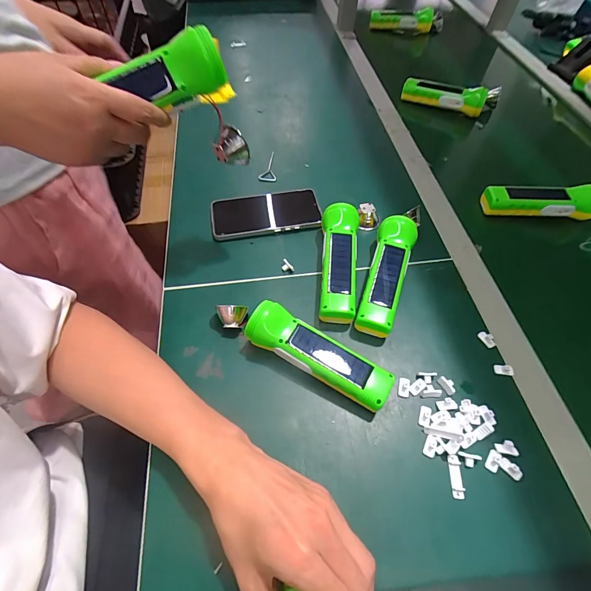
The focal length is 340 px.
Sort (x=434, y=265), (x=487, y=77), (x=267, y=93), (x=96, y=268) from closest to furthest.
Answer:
1. (x=96, y=268)
2. (x=434, y=265)
3. (x=267, y=93)
4. (x=487, y=77)

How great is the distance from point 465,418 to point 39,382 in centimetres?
42.5

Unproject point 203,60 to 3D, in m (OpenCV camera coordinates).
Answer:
(-0.083, -0.213, 0.304)

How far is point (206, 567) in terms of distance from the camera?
0.282 meters

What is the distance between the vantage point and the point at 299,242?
49.0 centimetres

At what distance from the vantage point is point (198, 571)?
0.280 m

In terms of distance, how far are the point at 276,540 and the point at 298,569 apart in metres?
0.021

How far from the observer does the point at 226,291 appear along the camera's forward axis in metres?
0.446

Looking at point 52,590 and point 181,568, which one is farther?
point 52,590

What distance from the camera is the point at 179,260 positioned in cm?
46.4

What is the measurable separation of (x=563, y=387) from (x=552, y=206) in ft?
1.423

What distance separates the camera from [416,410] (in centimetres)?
36.0

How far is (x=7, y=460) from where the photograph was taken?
0.279 m

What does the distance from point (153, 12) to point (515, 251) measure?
204.7 centimetres

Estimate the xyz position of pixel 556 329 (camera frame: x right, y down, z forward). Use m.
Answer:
(0.529, 0.069, 0.683)

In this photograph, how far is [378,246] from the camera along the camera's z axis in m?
0.446

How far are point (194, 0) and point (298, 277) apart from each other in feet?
3.626

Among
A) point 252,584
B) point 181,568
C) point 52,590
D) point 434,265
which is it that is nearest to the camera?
point 252,584

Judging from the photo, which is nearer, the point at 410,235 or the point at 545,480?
the point at 545,480

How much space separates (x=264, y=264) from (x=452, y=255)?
0.267 m

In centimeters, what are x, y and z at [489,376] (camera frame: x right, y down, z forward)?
(22.0, 9.2, 38.3)

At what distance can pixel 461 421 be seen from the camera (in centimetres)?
34.9
